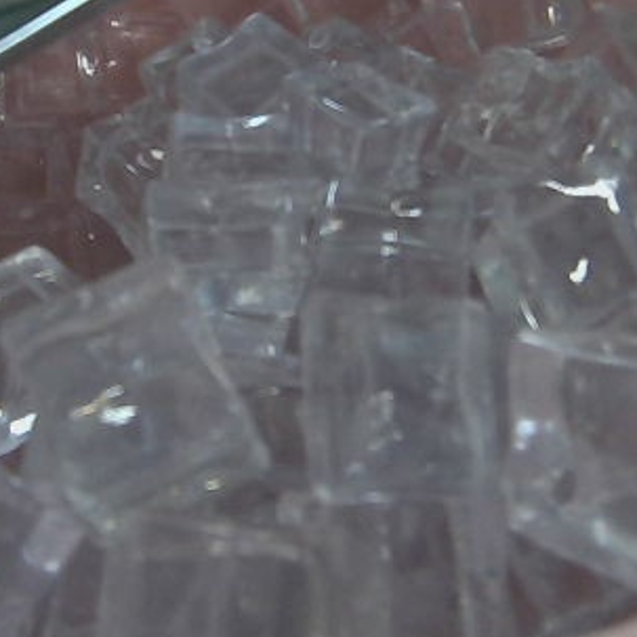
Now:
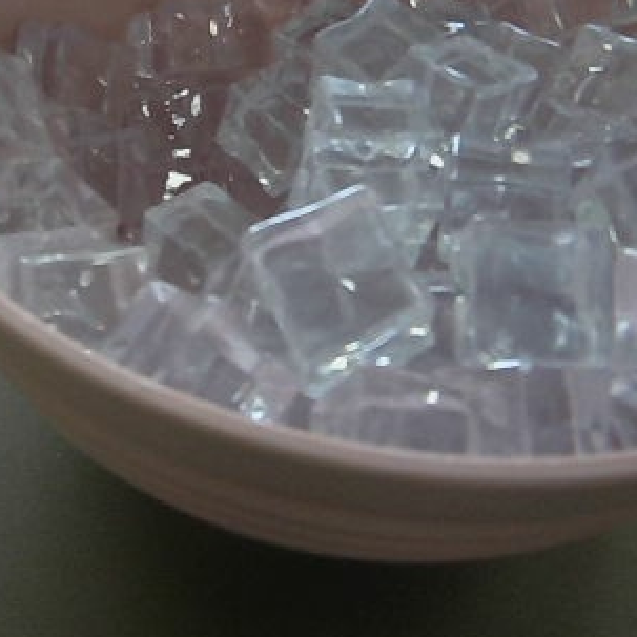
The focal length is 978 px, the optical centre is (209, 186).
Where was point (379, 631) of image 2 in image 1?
out of view
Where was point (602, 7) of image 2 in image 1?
[519, 27]
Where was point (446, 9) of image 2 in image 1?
[342, 34]
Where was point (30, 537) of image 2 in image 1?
out of view
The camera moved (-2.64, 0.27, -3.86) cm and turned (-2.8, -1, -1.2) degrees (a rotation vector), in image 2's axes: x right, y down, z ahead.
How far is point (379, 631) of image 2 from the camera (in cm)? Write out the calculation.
Match in image 1: out of view, so can't triangulate
Depth by eye ≈ 19.6 cm
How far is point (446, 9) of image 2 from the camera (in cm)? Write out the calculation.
Match in image 1: (342, 34)
Lens distortion: small
Corrected for the turn = (342, 34) rotated by (2.8, 1, 1.2) degrees = (364, -13)
Shift in x = 364 − 446 = -82 px
Pixels from centre = 364 − 209 = 155 px
Depth = (focal length × move right − pixels from centre × move ahead) ÷ shift = (978 × (-2.64) − 155 × (-3.86)) ÷ (-82) = (-2581.92 − (-598.3)) ÷ (-82) = -1983.62 ÷ (-82) = 24.2 cm
